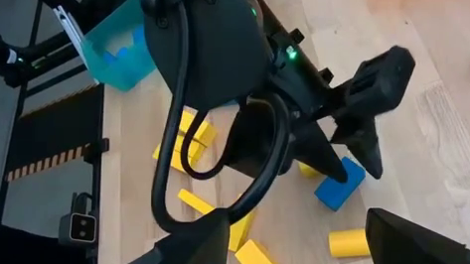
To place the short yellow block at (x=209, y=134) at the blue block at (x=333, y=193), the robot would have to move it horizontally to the right in the image.
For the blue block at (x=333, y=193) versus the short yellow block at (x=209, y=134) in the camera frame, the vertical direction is down.
